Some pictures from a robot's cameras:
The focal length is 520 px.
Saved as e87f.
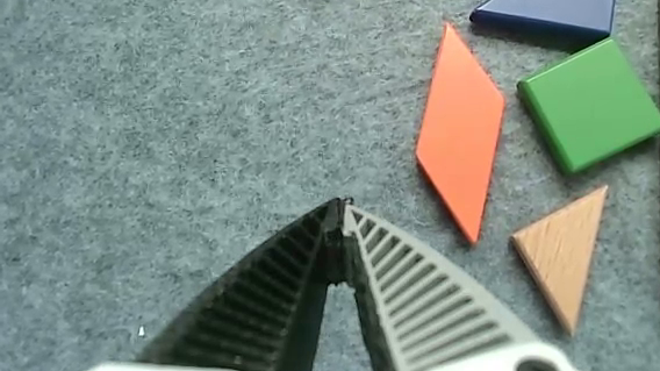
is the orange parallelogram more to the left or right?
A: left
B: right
B

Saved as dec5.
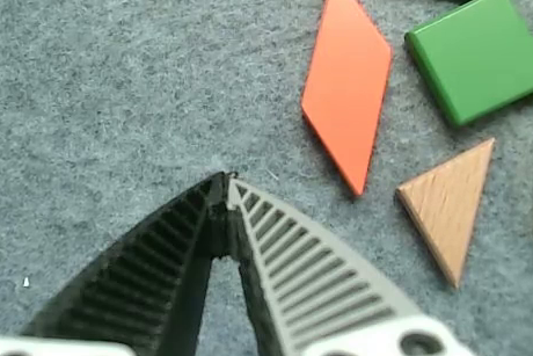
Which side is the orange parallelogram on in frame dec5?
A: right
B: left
A

